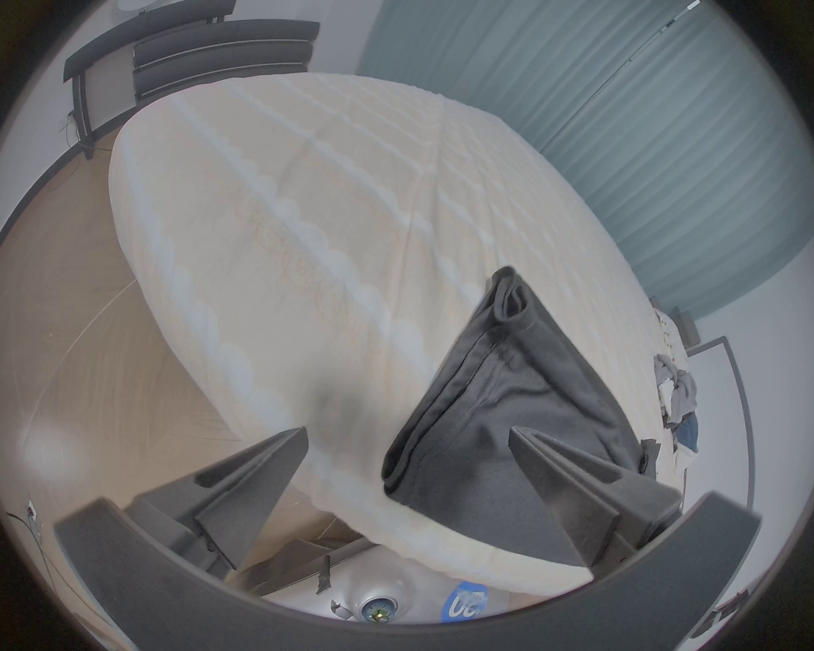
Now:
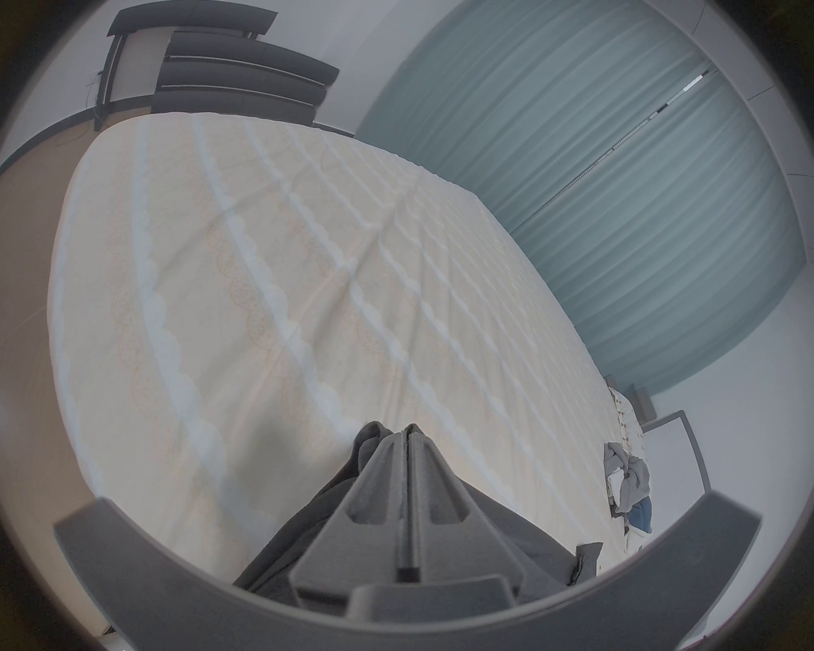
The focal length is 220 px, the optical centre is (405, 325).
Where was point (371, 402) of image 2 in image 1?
[480, 272]
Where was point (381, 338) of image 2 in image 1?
[472, 227]
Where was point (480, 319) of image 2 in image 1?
[537, 221]
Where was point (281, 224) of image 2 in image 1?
[361, 145]
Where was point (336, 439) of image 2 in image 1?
[464, 297]
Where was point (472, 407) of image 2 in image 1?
[550, 288]
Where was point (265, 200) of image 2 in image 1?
[337, 129]
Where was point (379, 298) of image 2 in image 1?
[459, 197]
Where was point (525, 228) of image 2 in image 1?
[553, 145]
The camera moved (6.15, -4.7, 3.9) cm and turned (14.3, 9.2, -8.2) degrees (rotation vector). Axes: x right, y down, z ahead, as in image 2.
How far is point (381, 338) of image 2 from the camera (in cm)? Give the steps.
Match in image 1: (472, 227)
Lens distortion: too large to triangulate
Depth by eye ~ 18.8 cm
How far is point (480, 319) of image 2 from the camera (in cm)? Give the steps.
Match in image 1: (537, 221)
Lens distortion: too large to triangulate
Depth by eye ~ 31.9 cm
